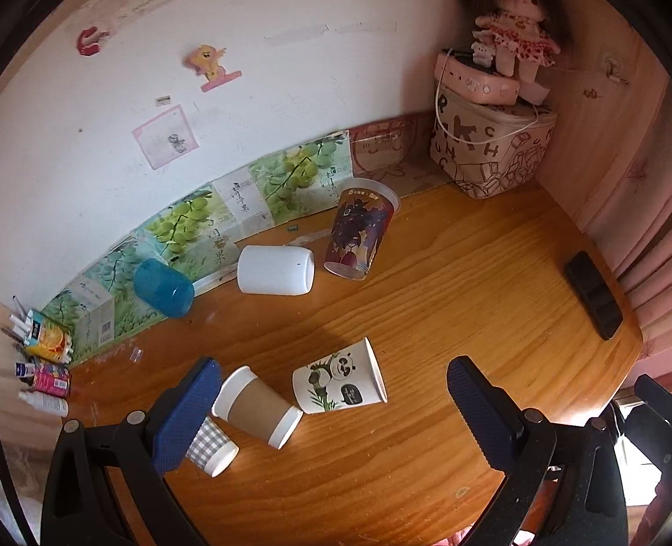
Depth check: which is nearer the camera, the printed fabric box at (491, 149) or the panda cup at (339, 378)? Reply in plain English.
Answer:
Going with the panda cup.
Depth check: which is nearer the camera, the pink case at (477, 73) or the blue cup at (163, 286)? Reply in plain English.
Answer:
Going with the pink case.
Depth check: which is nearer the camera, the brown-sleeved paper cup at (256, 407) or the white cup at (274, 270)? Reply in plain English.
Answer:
Going with the brown-sleeved paper cup.
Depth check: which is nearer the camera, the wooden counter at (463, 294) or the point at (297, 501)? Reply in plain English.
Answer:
Going with the point at (297, 501).
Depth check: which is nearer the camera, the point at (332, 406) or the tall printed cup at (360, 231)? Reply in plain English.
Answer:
Going with the point at (332, 406).
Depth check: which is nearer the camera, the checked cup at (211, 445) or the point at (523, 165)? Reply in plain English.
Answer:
Going with the checked cup at (211, 445).
